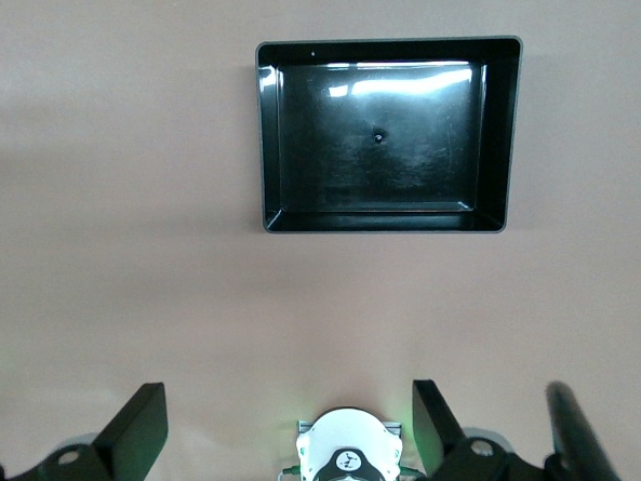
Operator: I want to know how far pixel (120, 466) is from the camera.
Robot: Approximately 12 centimeters.
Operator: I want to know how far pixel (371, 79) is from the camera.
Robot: Approximately 61 centimeters.
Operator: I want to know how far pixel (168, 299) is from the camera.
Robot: Approximately 72 centimeters.
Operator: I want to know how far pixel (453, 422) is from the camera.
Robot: Approximately 12 centimeters.
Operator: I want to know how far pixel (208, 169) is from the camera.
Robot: Approximately 65 centimeters.
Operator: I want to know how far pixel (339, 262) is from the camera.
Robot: Approximately 68 centimeters.
